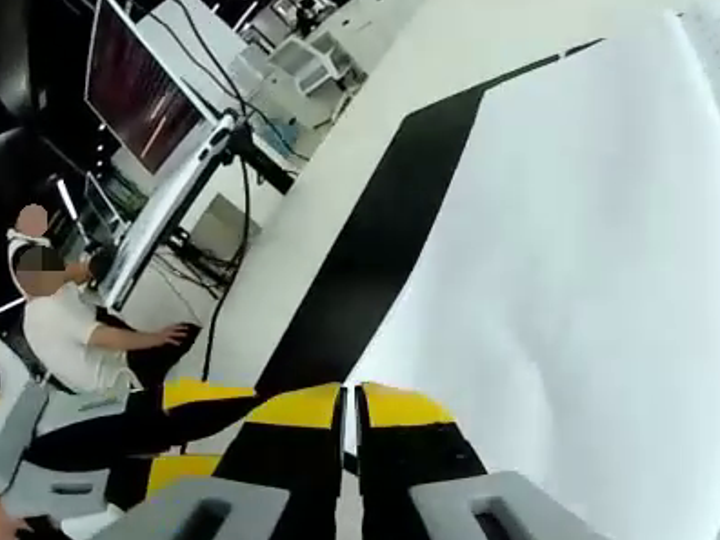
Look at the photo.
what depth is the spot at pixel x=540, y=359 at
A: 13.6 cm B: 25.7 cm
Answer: A
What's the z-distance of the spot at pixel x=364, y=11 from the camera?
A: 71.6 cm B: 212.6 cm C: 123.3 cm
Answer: B
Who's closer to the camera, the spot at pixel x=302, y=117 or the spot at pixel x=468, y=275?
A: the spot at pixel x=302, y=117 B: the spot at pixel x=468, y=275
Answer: B
